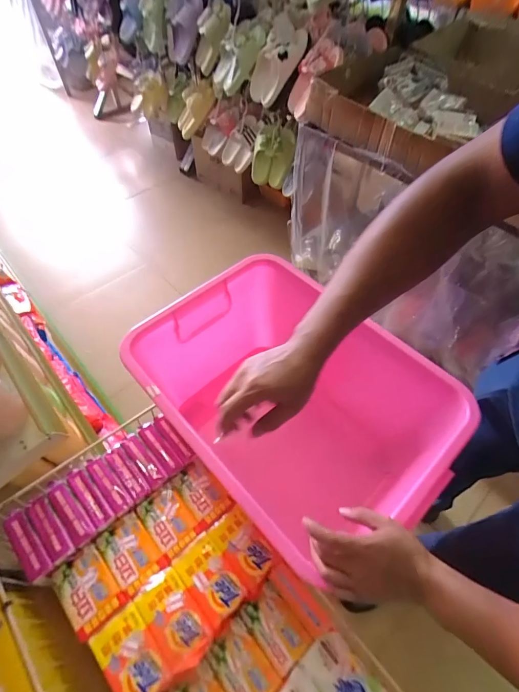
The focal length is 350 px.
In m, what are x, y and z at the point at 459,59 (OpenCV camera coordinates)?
(0.629, -0.901, 1.088)

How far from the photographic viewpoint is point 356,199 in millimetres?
1616

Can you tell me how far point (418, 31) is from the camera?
123.8 cm

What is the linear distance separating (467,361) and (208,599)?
45.59 inches

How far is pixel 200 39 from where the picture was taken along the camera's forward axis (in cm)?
158.9

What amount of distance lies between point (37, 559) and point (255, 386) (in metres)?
0.471

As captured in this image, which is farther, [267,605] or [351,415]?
[351,415]

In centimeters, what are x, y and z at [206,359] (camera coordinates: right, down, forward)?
(-14.3, 3.7, 93.3)

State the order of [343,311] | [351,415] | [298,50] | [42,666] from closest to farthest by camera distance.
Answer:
[343,311], [42,666], [351,415], [298,50]

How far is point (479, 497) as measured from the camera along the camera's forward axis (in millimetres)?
1203

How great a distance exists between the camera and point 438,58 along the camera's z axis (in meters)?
1.097

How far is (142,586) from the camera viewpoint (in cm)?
52.6

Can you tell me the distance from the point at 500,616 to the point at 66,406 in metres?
0.869

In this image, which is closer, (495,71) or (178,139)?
(495,71)

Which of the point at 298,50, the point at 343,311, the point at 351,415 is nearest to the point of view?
the point at 343,311

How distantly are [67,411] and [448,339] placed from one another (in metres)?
1.216

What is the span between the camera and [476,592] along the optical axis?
0.367m

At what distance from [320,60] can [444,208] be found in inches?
40.03

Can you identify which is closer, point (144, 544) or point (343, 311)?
point (343, 311)

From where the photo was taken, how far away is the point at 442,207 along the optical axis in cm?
33.7

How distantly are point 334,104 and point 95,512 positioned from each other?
3.944ft

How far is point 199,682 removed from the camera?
48.9cm

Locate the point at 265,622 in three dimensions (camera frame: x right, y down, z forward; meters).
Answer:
(0.009, 0.427, 0.535)
